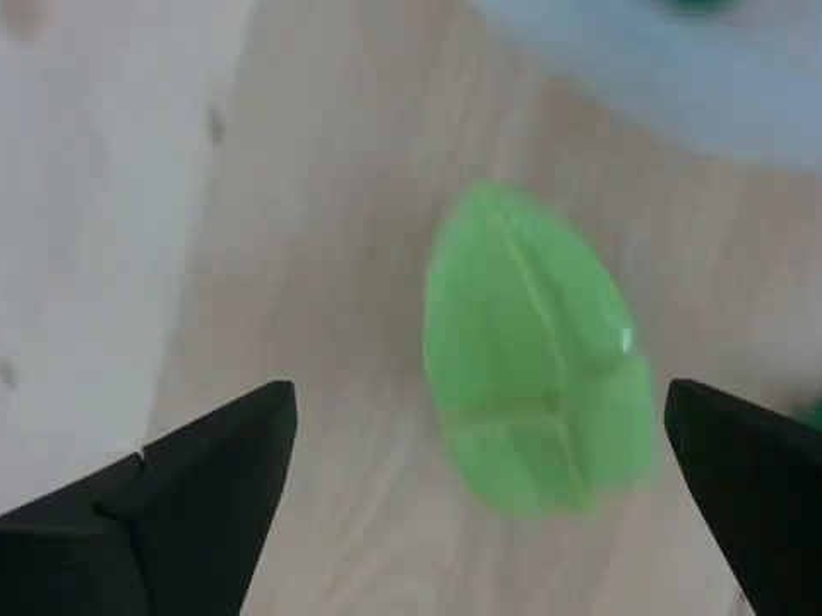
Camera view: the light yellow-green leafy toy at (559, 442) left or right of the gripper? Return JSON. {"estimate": "right"}
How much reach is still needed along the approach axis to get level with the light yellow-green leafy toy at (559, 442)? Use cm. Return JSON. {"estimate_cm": 0.8}
